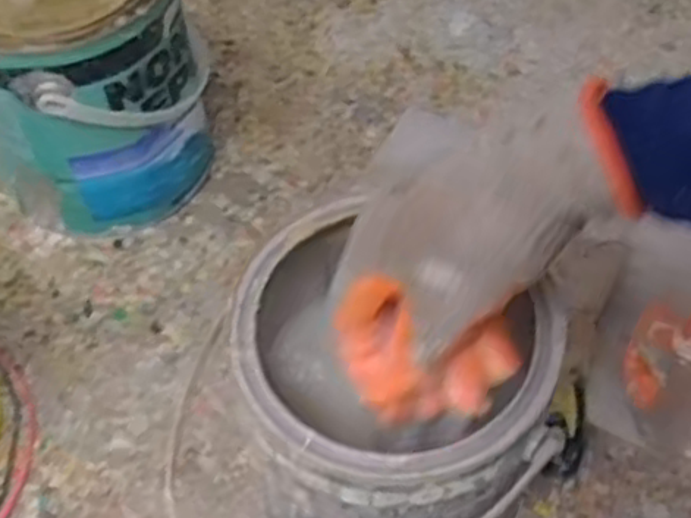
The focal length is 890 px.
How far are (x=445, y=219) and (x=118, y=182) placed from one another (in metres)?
0.375

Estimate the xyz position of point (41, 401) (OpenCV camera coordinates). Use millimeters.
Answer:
(-203, 95, 633)

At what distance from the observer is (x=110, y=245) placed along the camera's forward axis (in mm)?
706

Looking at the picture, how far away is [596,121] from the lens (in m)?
0.330

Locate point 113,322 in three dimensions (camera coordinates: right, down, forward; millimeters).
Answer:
(-166, 44, 669)

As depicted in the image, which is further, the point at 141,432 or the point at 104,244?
the point at 104,244

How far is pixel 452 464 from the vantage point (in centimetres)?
39.9

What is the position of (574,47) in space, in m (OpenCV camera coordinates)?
(0.218, -0.201, 0.821)

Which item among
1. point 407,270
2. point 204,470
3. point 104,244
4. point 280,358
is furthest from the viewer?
point 104,244

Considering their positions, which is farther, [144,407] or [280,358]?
[144,407]

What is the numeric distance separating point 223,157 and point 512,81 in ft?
0.880

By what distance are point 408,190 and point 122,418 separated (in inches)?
13.32

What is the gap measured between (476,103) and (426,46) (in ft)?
0.307

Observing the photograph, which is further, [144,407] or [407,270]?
[144,407]

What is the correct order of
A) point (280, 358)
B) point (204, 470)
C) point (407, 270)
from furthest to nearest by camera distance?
point (204, 470) → point (280, 358) → point (407, 270)

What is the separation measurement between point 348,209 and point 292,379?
0.115m

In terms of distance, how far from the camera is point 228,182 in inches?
29.30

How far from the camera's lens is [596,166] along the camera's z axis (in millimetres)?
327

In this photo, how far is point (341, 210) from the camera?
47.2 centimetres

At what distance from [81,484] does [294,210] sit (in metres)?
0.252

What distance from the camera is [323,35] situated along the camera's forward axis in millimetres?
854

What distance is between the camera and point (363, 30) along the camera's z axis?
85.9 centimetres

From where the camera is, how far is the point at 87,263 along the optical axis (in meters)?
0.699
